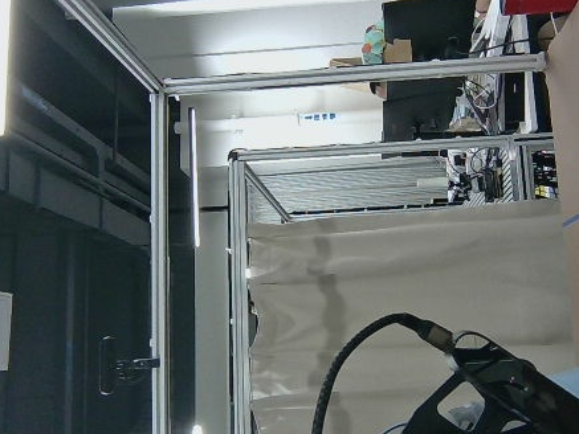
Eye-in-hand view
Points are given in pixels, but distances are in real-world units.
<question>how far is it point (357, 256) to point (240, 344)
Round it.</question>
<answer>47 centimeters</answer>
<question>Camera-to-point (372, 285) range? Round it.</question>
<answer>193 centimeters</answer>
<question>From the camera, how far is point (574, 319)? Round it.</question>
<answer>127 centimeters</answer>
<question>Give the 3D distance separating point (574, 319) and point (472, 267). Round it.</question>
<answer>62 centimeters</answer>
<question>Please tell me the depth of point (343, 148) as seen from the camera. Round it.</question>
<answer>215 centimeters</answer>
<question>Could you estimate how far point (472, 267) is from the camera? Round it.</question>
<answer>188 centimeters</answer>
